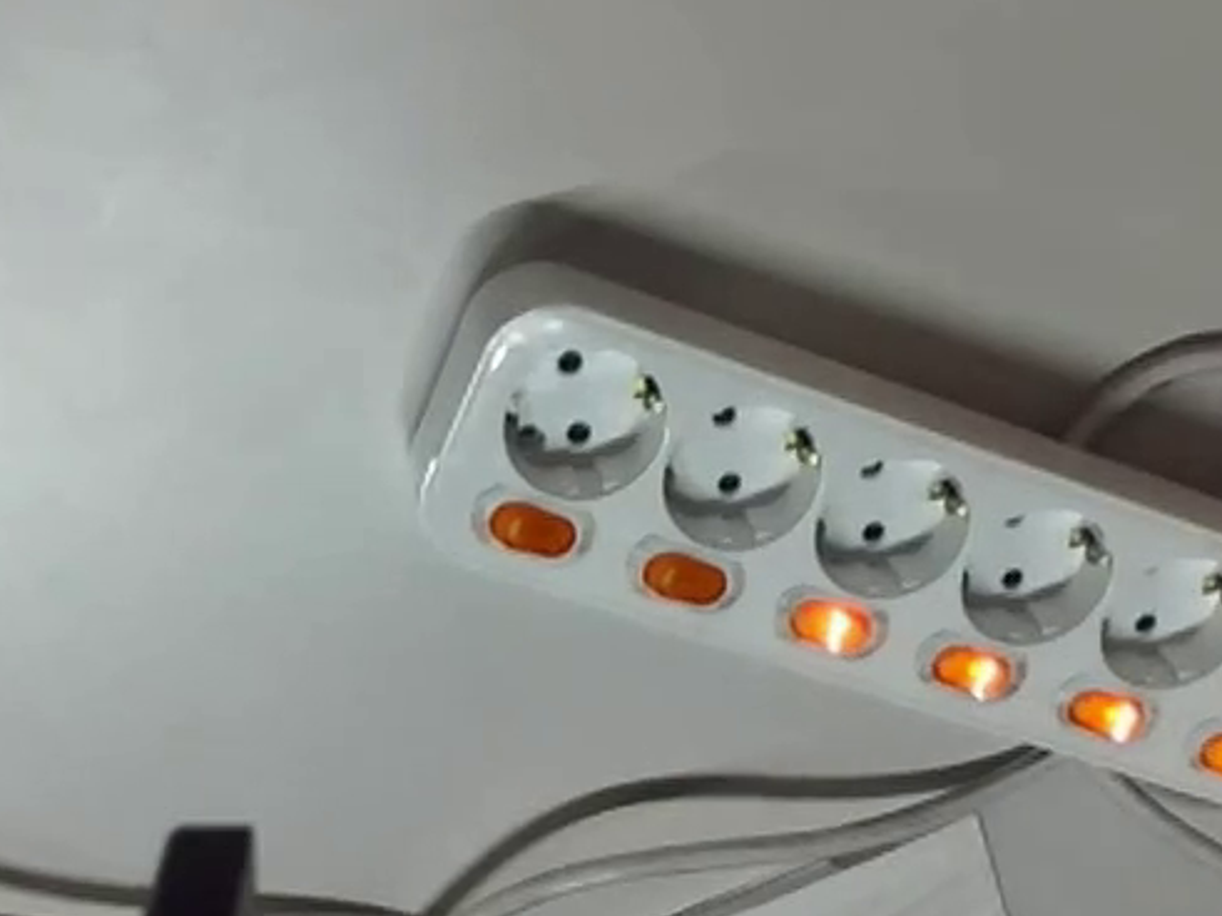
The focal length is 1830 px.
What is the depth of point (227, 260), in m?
0.450
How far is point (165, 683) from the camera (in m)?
0.512
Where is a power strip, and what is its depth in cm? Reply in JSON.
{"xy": [708, 484], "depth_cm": 46.6}
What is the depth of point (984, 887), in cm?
58.2
